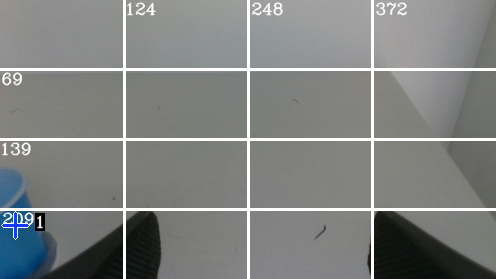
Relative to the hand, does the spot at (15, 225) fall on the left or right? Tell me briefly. Left.
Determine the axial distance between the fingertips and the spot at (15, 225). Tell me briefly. Roughly 12.3 cm.
